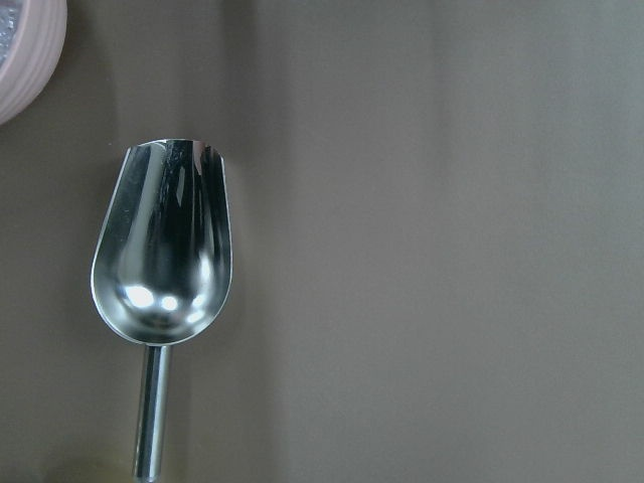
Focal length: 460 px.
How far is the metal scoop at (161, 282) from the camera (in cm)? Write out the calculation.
Actual size ≈ 22.3 cm
Endpoints: (161, 140), (161, 449)
Size in the image = 449 − 140 = 309 px
Depth = focal length × actual size ÷ size in the image = 460 × 22.3 ÷ 309 = 33.2 cm
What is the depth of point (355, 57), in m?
0.344
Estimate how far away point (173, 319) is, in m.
0.327
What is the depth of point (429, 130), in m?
0.348
